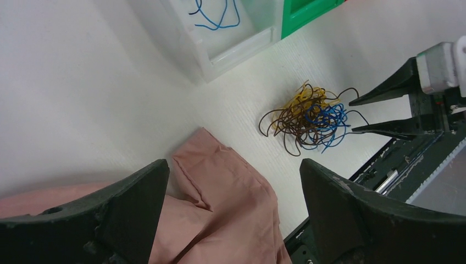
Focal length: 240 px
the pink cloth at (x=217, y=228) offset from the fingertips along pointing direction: 25 mm
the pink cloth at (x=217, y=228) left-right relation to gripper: Left
